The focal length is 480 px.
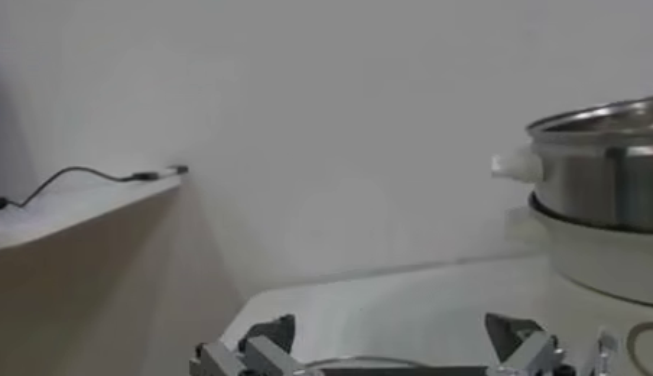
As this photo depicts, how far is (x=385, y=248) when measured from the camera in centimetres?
74.7

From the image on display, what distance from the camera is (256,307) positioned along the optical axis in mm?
708

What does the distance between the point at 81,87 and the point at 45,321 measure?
0.433 m

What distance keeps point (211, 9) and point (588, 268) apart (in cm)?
62.9

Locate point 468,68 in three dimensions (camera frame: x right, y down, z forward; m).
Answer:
(0.207, -0.172, 0.679)

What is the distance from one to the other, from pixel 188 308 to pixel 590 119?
2.253 ft

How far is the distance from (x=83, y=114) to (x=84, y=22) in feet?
0.469

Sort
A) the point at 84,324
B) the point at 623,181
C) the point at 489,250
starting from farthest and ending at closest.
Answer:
1. the point at 84,324
2. the point at 489,250
3. the point at 623,181

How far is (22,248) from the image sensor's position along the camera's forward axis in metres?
0.876

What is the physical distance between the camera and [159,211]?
0.813 meters

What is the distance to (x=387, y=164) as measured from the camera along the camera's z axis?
0.725 m

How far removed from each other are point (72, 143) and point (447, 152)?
2.003 ft

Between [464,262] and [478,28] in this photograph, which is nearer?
[478,28]

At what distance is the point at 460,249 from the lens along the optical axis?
72.4 centimetres

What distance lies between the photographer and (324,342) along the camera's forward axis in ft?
1.843

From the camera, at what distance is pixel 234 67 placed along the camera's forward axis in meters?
0.747

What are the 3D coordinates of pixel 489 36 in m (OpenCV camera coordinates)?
(0.232, -0.214, 0.666)

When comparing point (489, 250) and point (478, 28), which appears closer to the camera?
point (478, 28)

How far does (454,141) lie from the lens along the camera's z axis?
0.700 m

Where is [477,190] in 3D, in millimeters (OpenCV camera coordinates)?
(230, 3, 705)

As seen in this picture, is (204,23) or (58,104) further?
(58,104)

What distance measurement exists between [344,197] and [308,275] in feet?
0.474

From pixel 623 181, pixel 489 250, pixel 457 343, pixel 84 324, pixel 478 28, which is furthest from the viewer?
pixel 84 324
